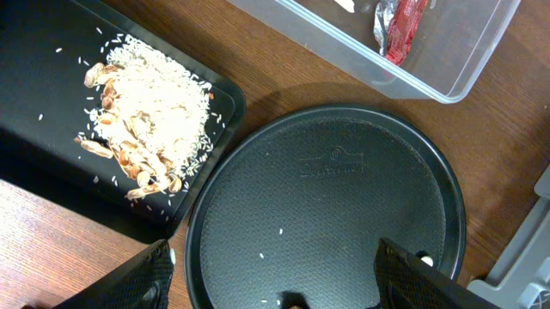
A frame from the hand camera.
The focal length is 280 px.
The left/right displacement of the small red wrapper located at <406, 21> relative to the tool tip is one hundred forty-nine millimetres to the right.
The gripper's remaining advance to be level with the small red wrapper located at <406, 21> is two hundred seventy-nine millimetres.
